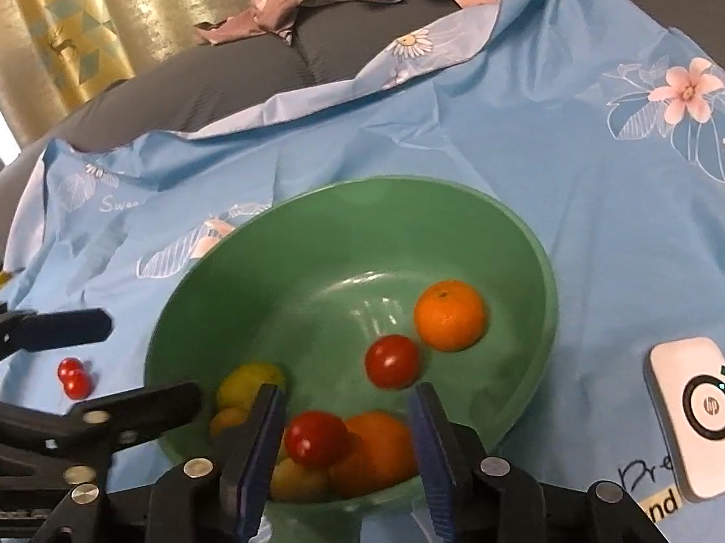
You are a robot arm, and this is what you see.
As the camera sees it, on which side, left or right, is the yellow-green fruit at pixel (243, 382) free to be touched without a sideways swipe also catching the red tomato at pixel (392, 356)? Answer in JSON. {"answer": "left"}
Should a gripper that must stay clear of the yellow-green fruit at pixel (243, 382) avoid moving right from the red tomato at pixel (392, 356), as seen by the camera? Answer in JSON. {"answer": "no"}
